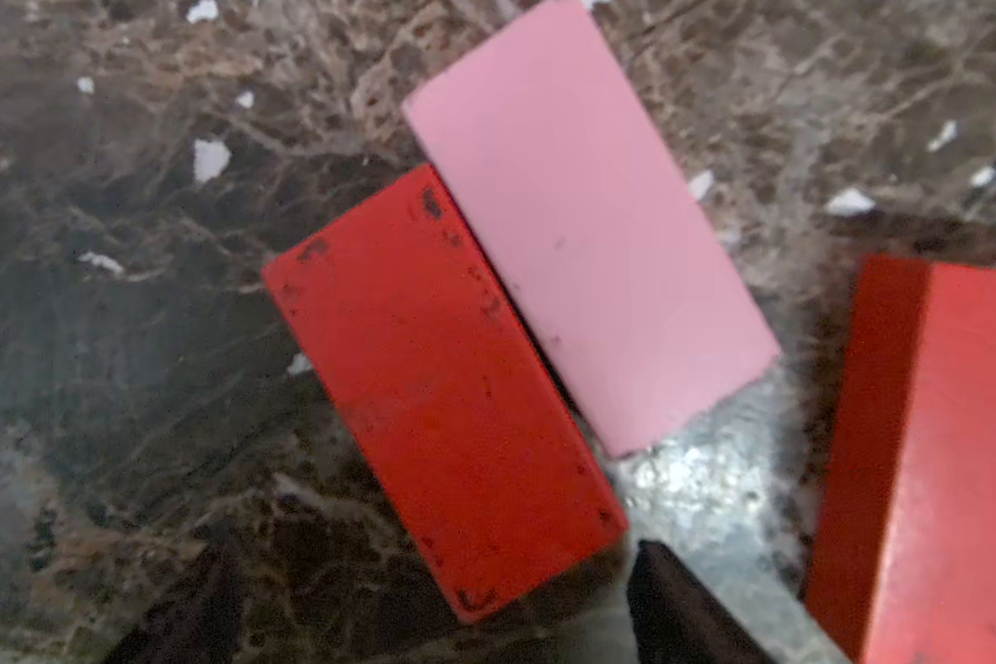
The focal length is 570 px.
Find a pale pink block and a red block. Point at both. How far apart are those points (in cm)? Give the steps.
Pale pink block: pixel (538, 135), depth ≈ 8.1 cm
Red block: pixel (386, 290), depth ≈ 8.3 cm
Gap across the image ≈ 3.0 cm
Depth gap = 8.3 − 8.1 = 0.2 cm
Total distance = √(gap across the image² + depth gap²) = √(3.0² + 0.2²) = 3.0 cm
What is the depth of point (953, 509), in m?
0.085
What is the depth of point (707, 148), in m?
0.095
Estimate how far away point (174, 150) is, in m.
0.097
